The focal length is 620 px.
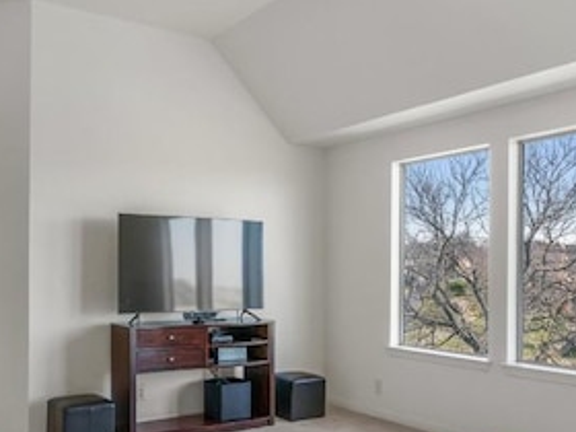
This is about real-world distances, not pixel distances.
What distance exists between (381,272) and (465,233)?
2.67 ft

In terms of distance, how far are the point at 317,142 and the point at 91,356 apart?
2.85m

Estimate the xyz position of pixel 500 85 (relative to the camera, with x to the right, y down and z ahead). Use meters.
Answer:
(1.34, -0.82, 4.22)

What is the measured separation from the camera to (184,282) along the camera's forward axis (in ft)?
15.6

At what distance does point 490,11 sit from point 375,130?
179 cm

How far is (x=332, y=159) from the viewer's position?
20.1ft

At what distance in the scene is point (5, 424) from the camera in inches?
166

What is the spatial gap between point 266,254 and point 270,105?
1320mm

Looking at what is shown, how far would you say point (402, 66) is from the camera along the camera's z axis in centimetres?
449

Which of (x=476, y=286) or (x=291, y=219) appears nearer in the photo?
(x=476, y=286)

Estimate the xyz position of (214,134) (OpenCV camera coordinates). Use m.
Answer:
(-0.65, -0.69, 5.42)

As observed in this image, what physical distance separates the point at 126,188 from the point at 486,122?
2769 mm

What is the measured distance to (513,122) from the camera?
4660 mm

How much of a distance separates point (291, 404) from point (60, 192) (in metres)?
2.54

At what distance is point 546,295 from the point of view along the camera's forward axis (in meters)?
4.53

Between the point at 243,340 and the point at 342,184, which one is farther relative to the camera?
the point at 342,184

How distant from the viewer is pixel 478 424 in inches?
183

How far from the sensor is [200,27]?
16.8 ft

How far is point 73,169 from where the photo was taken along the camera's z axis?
4.58m

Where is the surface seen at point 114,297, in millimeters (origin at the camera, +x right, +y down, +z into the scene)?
(-1362, 639, 4715)

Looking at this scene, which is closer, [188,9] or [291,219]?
[188,9]
